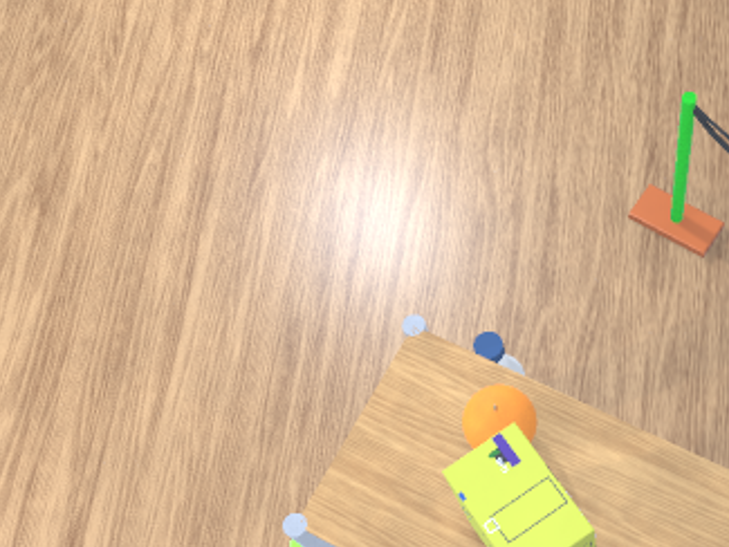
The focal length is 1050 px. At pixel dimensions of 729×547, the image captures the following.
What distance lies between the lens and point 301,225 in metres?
1.450

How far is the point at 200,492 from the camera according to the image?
4.284ft

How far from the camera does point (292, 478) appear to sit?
4.223 feet

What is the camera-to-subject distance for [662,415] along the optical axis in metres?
1.218

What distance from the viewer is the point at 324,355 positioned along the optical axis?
1.354m

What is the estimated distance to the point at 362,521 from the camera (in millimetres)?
916

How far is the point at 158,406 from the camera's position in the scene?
137.2 centimetres
